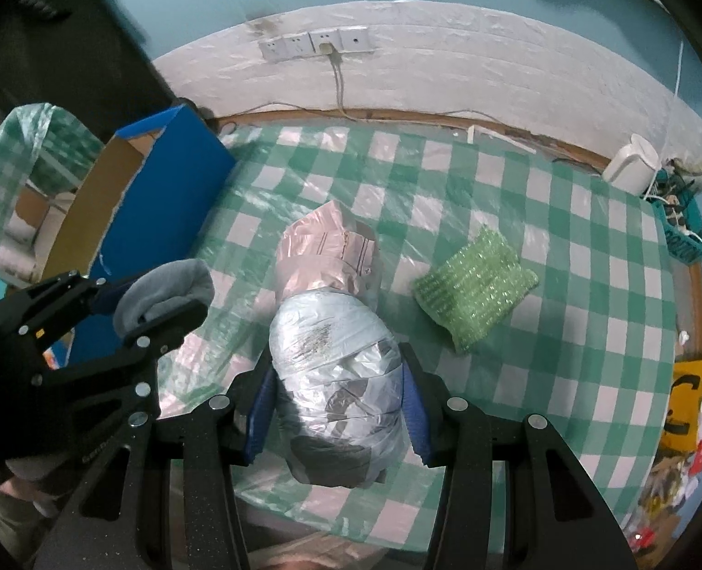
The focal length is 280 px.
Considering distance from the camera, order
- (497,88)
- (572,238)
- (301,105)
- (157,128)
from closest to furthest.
(572,238) → (157,128) → (497,88) → (301,105)

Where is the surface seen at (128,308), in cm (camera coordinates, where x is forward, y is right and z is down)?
(12.1, -12.4, 1.4)

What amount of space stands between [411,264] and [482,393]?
0.440 feet

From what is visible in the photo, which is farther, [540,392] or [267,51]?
[267,51]

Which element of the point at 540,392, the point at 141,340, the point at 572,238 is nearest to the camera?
the point at 141,340

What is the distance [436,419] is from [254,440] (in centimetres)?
5.3

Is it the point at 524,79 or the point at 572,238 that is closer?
the point at 572,238

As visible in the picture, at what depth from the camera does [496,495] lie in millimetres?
187

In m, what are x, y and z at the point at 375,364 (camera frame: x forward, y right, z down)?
(0.092, 0.008, 0.027)

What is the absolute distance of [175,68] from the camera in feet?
2.171

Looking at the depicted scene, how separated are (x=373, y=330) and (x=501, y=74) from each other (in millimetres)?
809

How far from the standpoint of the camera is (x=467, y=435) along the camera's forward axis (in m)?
0.064

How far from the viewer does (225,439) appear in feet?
0.212

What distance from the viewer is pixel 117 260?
19.3 centimetres

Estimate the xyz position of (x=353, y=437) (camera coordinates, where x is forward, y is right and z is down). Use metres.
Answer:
(0.087, 0.001, 0.052)

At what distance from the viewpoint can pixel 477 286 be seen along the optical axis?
231 mm

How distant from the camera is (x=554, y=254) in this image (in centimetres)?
23.2

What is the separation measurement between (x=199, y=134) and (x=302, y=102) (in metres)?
0.723

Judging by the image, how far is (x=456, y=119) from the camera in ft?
2.366

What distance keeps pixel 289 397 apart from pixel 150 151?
26.0 centimetres

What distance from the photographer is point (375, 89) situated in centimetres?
70.4

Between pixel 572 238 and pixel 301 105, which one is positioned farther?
pixel 301 105

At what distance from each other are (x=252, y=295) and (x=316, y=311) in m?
0.188
